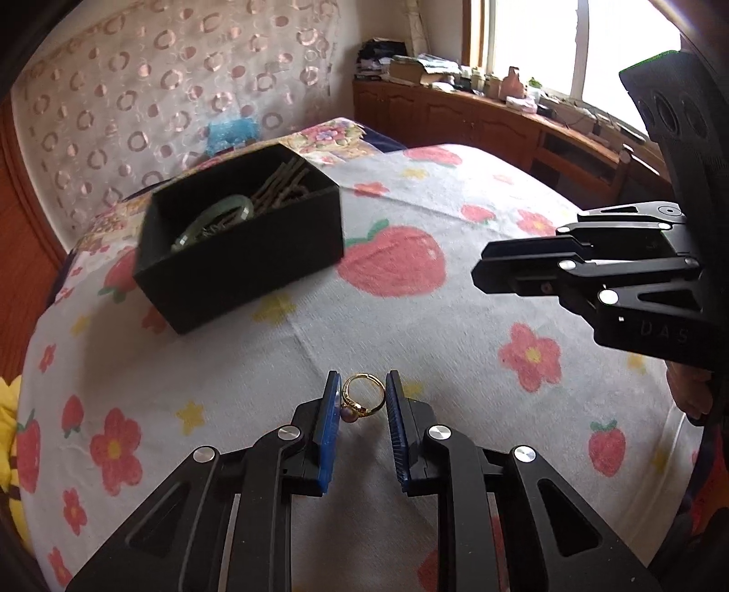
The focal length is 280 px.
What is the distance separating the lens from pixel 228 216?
0.620 ft

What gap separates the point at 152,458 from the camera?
0.103 metres

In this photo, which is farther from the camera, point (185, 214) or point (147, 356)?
point (185, 214)

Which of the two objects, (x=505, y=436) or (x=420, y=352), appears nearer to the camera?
(x=505, y=436)

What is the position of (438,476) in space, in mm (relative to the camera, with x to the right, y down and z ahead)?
(20, 45, 64)

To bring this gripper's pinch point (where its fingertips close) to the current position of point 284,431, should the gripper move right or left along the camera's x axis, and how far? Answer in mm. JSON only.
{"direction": "left", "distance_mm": 24}

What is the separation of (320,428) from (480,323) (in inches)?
4.59

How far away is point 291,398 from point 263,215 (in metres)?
0.095

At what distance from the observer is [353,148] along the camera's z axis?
104.3cm

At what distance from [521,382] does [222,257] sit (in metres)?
0.177

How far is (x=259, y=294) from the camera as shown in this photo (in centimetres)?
17.0

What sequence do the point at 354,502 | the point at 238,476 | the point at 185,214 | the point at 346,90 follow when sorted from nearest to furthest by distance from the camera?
the point at 238,476
the point at 354,502
the point at 185,214
the point at 346,90

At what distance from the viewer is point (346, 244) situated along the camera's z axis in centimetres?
20.3

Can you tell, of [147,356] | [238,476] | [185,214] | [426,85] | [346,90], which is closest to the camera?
[238,476]

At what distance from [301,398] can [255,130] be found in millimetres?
1993

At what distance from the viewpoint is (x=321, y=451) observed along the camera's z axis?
0.072 m

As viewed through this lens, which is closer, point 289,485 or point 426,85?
point 289,485

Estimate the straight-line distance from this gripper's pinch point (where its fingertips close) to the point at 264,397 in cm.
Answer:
5.1

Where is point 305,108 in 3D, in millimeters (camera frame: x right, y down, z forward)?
(-426, -1453, 1611)

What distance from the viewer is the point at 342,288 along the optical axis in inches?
6.94

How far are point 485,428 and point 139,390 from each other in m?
0.200

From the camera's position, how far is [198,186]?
0.196 meters

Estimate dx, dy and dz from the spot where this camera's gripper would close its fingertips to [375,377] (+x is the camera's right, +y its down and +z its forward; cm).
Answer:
(0.6, -0.1, 0.8)

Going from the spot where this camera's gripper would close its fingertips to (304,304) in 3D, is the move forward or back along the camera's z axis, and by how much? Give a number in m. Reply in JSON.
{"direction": "forward", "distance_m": 0.038}

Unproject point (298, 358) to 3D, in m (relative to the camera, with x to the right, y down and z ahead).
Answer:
(-0.035, 0.026, 0.145)

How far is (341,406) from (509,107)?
57.90 inches

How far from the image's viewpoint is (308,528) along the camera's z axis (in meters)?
0.091
